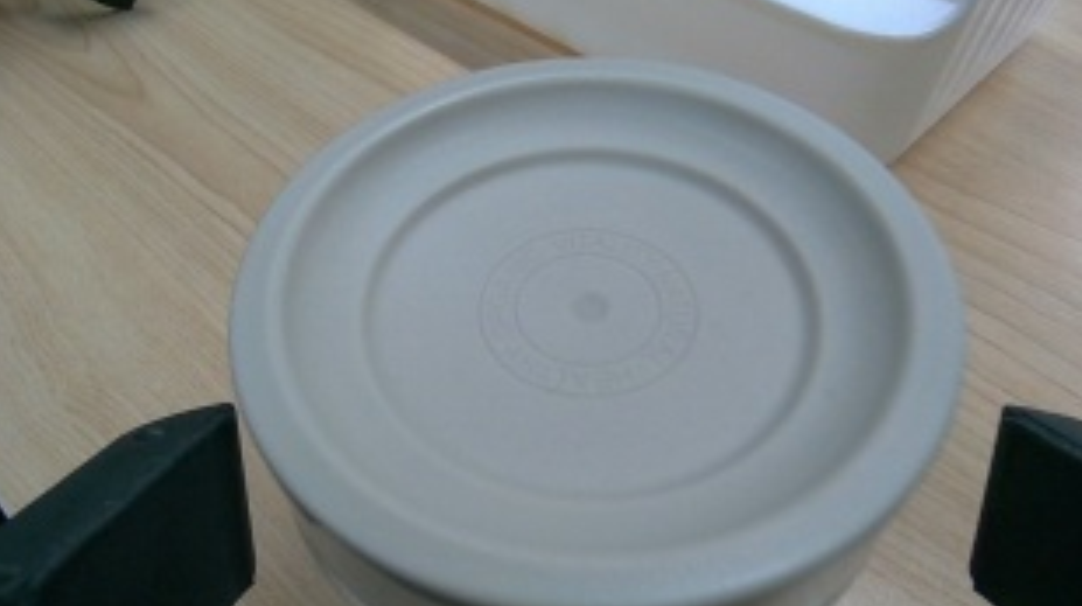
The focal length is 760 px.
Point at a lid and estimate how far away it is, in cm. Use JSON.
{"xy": [597, 303], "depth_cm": 9.0}
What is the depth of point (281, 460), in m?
0.073
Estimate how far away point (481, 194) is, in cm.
10.1
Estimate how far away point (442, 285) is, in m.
0.093
